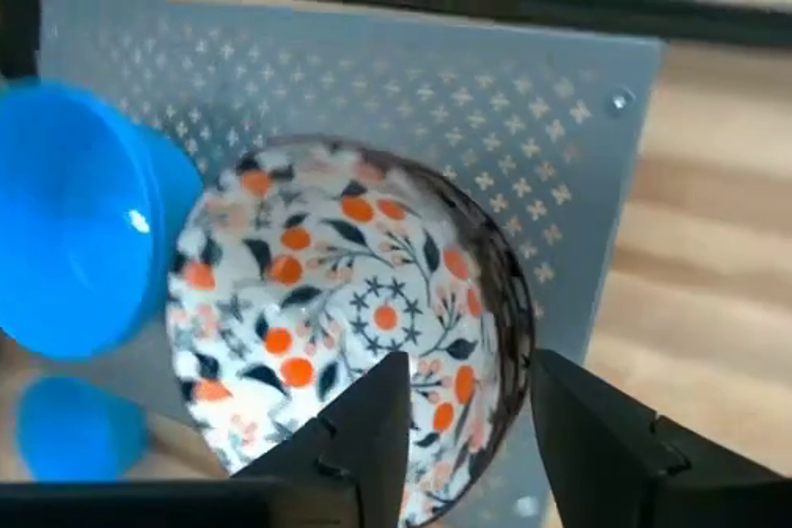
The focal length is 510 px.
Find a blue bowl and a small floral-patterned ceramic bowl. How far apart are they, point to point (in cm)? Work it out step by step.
Blue bowl: pixel (77, 187), depth: about 26.5 cm
Small floral-patterned ceramic bowl: pixel (346, 264), depth: about 17.3 cm
Difference across the image: about 16.3 cm
Depth difference = 26.5 - 17.3 = 9.2 cm
Straight-line distance = sqrt(difference across the image^2 + depth difference^2) = sqrt(16.3^2 + 9.2^2) = 18.7 cm
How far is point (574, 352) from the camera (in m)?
0.208
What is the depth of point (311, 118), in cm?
23.7
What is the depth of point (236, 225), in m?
0.179
